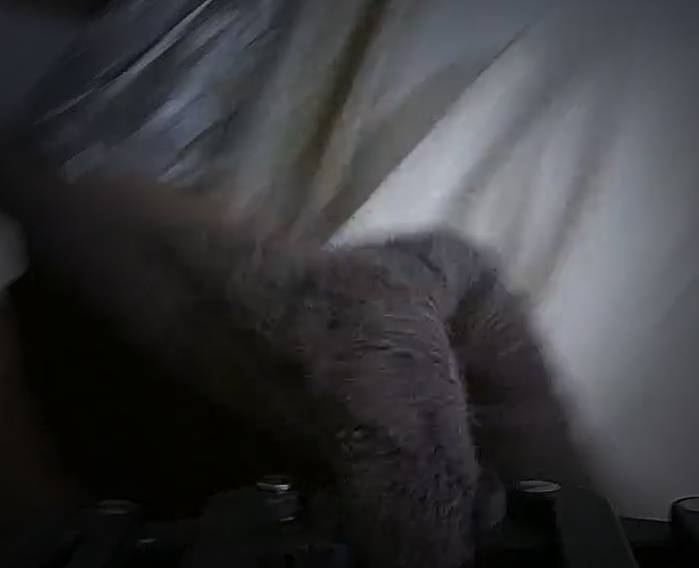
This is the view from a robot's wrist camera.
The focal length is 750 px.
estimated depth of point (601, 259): 3.1 feet
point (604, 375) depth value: 3.1 feet
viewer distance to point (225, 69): 4.6 feet
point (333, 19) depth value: 4.7 feet
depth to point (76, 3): 4.1 feet
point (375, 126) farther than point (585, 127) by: 2.1 feet
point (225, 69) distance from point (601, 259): 2.7 feet
